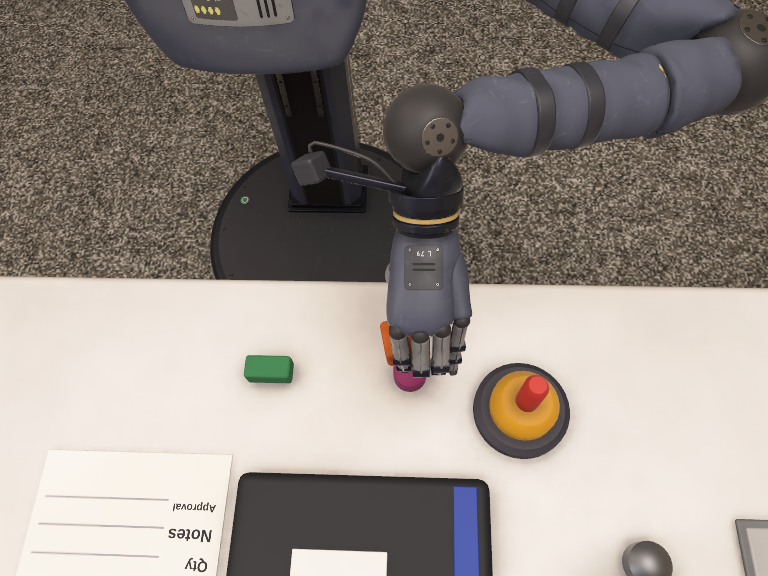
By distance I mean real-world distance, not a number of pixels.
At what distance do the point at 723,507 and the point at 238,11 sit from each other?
30.20 inches

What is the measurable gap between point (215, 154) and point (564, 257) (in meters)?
1.048

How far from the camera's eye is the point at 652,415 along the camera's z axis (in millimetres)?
712

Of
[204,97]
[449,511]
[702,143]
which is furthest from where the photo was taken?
[204,97]

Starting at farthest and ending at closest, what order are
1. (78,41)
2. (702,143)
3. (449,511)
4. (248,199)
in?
(78,41), (702,143), (248,199), (449,511)

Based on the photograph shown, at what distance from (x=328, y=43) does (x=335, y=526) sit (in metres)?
0.556

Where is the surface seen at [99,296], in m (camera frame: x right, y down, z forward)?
(-0.374, 0.011, 0.804)

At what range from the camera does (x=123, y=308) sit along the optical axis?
795mm

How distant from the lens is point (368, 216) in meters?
1.401

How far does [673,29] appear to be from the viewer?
562 mm

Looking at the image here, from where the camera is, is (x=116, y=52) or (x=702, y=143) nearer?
(x=702, y=143)

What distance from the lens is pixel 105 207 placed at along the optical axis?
1751mm

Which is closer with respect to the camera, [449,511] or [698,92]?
[698,92]

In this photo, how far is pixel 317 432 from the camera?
2.356 ft

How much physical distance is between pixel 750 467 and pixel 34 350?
86.7 cm

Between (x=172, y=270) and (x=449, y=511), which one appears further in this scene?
(x=172, y=270)

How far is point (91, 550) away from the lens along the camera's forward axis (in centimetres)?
67.0

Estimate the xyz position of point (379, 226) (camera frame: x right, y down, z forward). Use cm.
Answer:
(-1.0, -14.0, 138.9)

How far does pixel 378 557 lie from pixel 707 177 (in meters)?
1.537

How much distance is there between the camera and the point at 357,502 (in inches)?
26.01

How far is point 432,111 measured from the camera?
18.86 inches

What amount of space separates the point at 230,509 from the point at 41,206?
4.699 feet

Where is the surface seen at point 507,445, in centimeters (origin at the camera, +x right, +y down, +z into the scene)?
(13.8, 17.6, 68.4)
